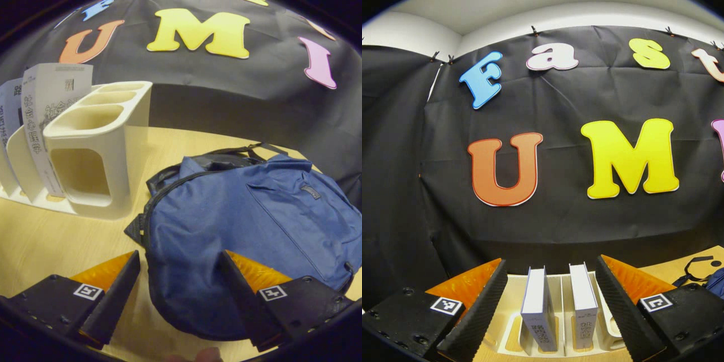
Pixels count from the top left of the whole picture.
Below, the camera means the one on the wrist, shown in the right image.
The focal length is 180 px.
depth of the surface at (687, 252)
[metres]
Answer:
0.468 metres.
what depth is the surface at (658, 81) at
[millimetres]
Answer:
490 millimetres.
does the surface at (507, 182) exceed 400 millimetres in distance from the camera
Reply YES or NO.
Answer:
YES.
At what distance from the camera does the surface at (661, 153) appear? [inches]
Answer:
18.8 inches.
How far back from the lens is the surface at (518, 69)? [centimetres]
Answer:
61.8 centimetres.
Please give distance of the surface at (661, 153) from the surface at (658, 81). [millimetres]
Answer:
359 millimetres.
